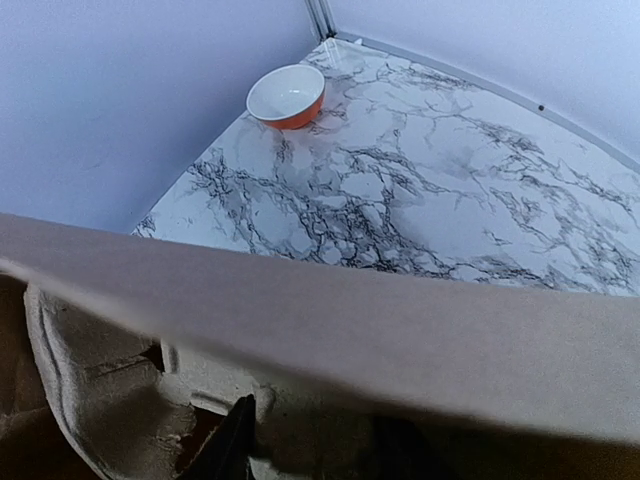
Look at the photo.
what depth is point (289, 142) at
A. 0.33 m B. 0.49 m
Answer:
B
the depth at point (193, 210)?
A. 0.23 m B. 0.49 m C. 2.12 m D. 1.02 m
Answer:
B
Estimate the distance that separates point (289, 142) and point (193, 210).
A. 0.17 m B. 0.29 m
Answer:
A
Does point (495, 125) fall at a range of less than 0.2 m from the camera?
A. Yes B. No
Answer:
B
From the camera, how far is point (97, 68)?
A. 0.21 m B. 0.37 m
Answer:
B
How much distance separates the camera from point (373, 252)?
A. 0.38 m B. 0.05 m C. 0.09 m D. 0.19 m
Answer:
A
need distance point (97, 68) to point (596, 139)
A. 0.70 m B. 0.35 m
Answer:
A
